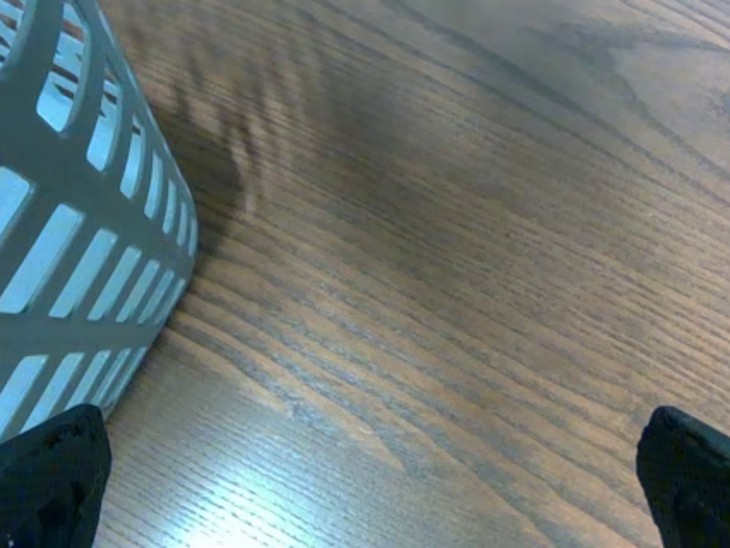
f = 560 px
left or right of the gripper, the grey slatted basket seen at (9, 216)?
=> I'm going with left.
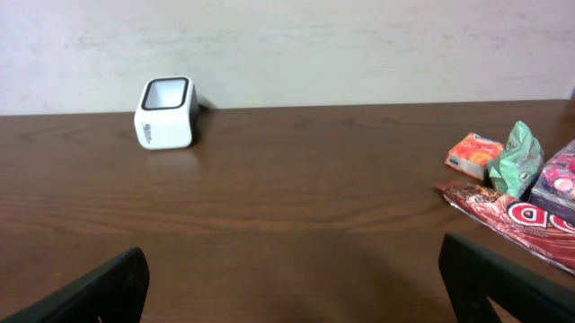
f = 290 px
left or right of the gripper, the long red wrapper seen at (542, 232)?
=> I'm going with right.
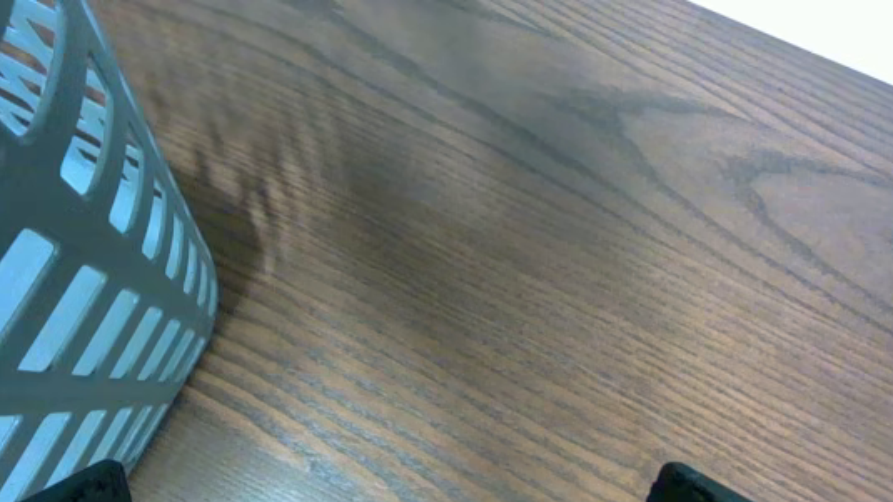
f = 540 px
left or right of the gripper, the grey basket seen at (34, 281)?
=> I'm going with left.
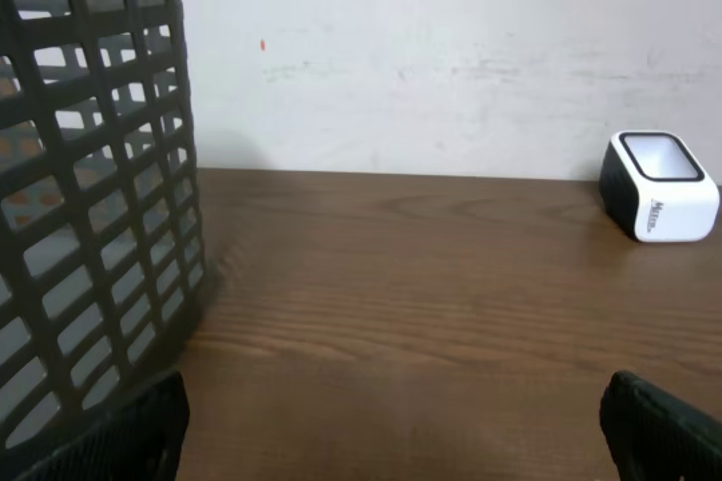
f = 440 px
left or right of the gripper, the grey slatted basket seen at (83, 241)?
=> I'm going with left.
